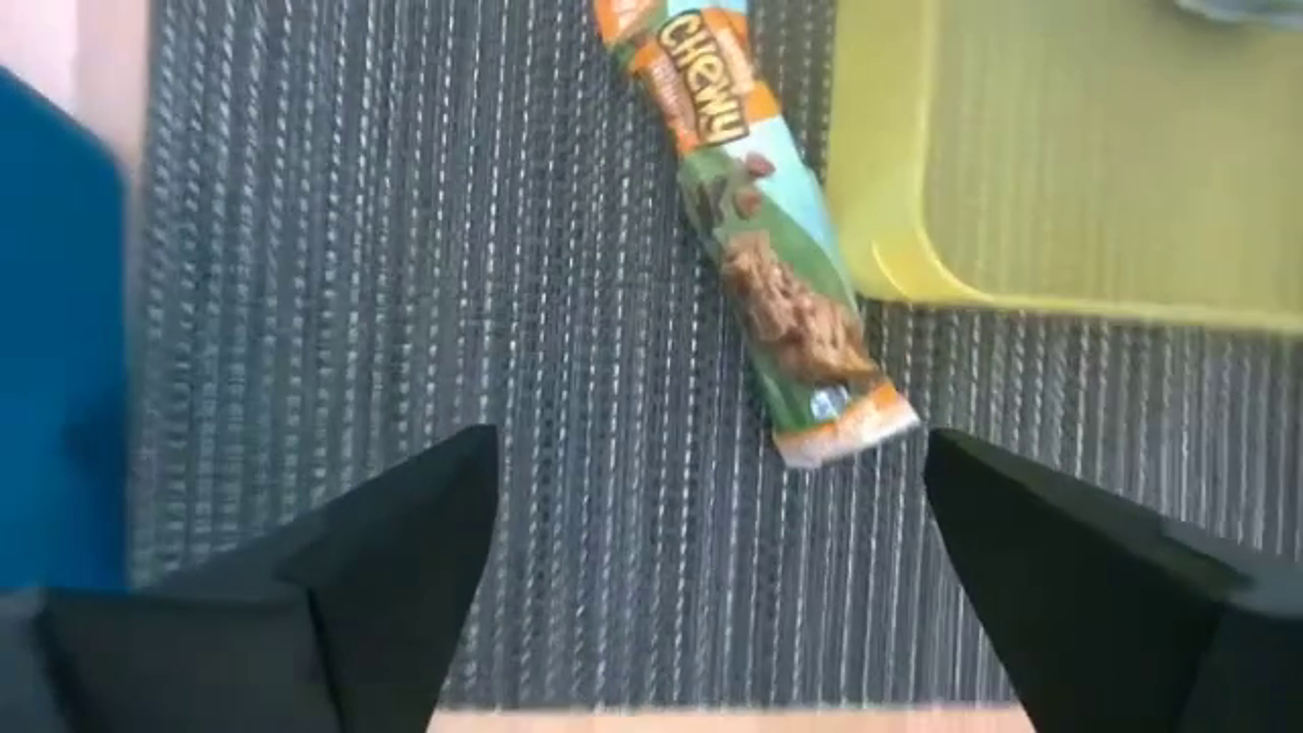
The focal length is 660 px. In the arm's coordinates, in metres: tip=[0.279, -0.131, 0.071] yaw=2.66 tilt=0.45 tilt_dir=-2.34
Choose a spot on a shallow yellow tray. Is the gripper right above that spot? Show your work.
Shallow yellow tray: pixel (1065, 155)
Where the gripper would land: (651, 445)
Offset right in the picture ≈ 0.128 m
Offset up in the picture ≈ 0.088 m
Picture right, in the arm's axes = (cos(yaw), sin(yaw)) = (cos(2.66), sin(2.66)) = (-0.886, 0.463)
Picture up, in the arm's axes = (-sin(yaw), cos(yaw)) = (-0.463, -0.886)
Move = offset right × picture right + offset up × picture up = 0.128 × (-0.886, 0.463) + 0.088 × (-0.463, -0.886) = (-0.154, -0.019) m
New position = tip + move = (0.279, -0.131) + (-0.154, -0.019) = (0.125, -0.150) m
Distance to move = √((-0.154)² + (-0.019)²) = 0.155 m
Lined up (within 0.02 m)? 0.155 ≥ 0.02, so no
